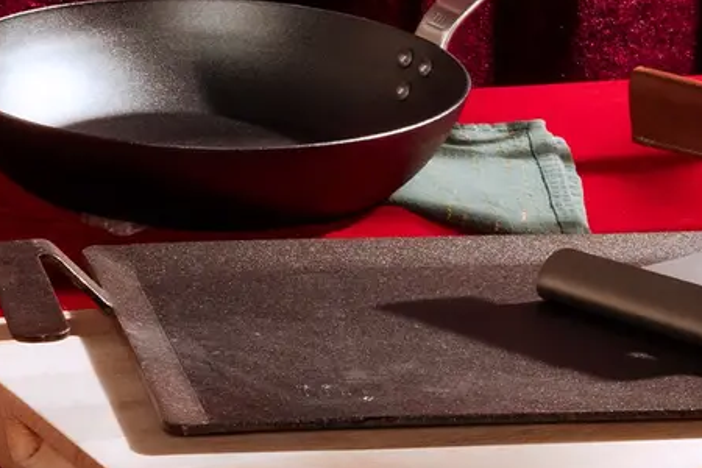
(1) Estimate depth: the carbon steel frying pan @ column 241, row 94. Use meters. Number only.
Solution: 1.935
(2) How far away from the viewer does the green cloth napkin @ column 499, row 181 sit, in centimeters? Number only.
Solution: 189.4
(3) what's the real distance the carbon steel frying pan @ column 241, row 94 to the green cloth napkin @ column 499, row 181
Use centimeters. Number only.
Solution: 15.3
